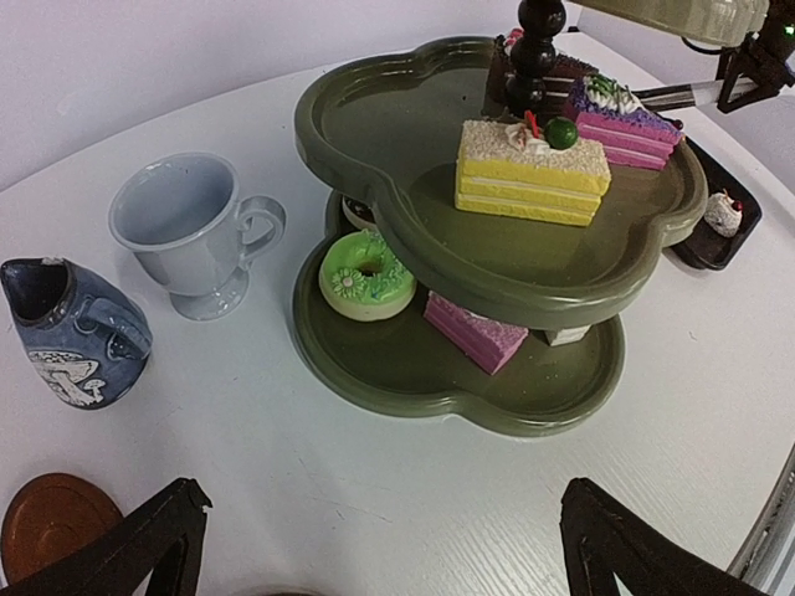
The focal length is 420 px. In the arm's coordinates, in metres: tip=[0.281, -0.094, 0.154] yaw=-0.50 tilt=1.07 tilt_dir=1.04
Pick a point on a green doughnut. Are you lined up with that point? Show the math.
Green doughnut: at (365, 284)
Spot straight below the gripper: (366, 537)
Offset right in the picture ≈ -0.006 m
Offset up in the picture ≈ 0.154 m
Picture right, in the arm's axes = (cos(yaw), sin(yaw)) = (cos(-0.50), sin(-0.50)) = (0.878, -0.479)
Picture up, in the arm's axes = (-sin(yaw), cos(yaw)) = (0.479, 0.878)
Move = offset right × picture right + offset up × picture up = -0.006 × (0.878, -0.479) + 0.154 × (0.479, 0.878) = (0.068, 0.138) m
Goal = tip + move = (0.281, -0.094) + (0.068, 0.138) = (0.349, 0.044) m
Distance to move = √(0.068² + 0.138²) = 0.154 m
Lined up (within 0.02 m)? 0.154 ≥ 0.02, so no
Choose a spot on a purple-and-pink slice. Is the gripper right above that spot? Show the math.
Purple-and-pink slice: at (611, 117)
Spot straight below the gripper: (366, 537)
Offset right in the picture ≈ 0.120 m
Offset up in the picture ≈ 0.176 m
Picture right, in the arm's axes = (cos(yaw), sin(yaw)) = (cos(-0.50), sin(-0.50)) = (0.878, -0.479)
Picture up, in the arm's axes = (-sin(yaw), cos(yaw)) = (0.479, 0.878)
Move = offset right × picture right + offset up × picture up = 0.120 × (0.878, -0.479) + 0.176 × (0.479, 0.878) = (0.190, 0.097) m
Goal = tip + move = (0.281, -0.094) + (0.190, 0.097) = (0.471, 0.003) m
Distance to move = √(0.190² + 0.097²) = 0.213 m
Lined up (within 0.02 m)? 0.213 ≥ 0.02, so no
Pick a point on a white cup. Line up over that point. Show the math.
White cup: at (180, 214)
Spot straight below the gripper: (366, 537)
Offset right in the picture ≈ -0.141 m
Offset up in the picture ≈ 0.193 m
Picture right, in the arm's axes = (cos(yaw), sin(yaw)) = (cos(-0.50), sin(-0.50)) = (0.878, -0.479)
Picture up, in the arm's axes = (-sin(yaw), cos(yaw)) = (0.479, 0.878)
Move = offset right × picture right + offset up × picture up = -0.141 × (0.878, -0.479) + 0.193 × (0.479, 0.878) = (-0.031, 0.237) m
Goal = tip + move = (0.281, -0.094) + (-0.031, 0.237) = (0.250, 0.143) m
Distance to move = √((-0.031)² + 0.237²) = 0.239 m
Lined up before the move (within 0.02 m)? 0.239 ≥ 0.02, so no
